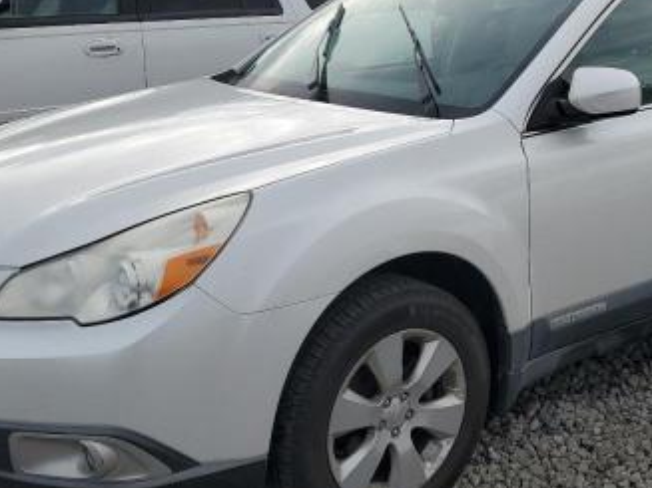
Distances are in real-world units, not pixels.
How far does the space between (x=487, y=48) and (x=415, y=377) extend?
47.1 inches

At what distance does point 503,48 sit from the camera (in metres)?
3.40

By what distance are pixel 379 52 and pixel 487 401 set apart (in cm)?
136

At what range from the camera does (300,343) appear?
8.76 ft

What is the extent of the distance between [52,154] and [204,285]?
93 cm

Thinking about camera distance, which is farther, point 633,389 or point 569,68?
point 633,389

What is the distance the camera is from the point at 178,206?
2677 millimetres

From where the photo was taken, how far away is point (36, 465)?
267 centimetres

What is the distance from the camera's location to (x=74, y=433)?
2.58m

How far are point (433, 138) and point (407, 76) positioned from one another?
0.53 metres

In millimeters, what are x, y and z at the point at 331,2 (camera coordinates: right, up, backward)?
(28, 1032, -4405)

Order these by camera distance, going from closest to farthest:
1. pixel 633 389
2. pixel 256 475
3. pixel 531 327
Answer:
pixel 256 475, pixel 531 327, pixel 633 389

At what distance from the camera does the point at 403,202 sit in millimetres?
2853

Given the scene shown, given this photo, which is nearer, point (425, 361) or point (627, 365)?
point (425, 361)

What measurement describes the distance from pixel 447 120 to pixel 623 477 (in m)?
1.29

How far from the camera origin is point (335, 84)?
3.65 metres

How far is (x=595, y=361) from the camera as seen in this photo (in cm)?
411

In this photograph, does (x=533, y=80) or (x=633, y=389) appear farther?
(x=633, y=389)

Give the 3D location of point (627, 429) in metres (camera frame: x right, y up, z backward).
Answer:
(1.07, -0.66, -3.56)

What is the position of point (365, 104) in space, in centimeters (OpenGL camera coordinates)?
(13, 46, -341)

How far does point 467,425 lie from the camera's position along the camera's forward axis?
3076 mm

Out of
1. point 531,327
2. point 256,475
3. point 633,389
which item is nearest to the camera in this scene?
point 256,475

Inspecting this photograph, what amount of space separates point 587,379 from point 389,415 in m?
1.35
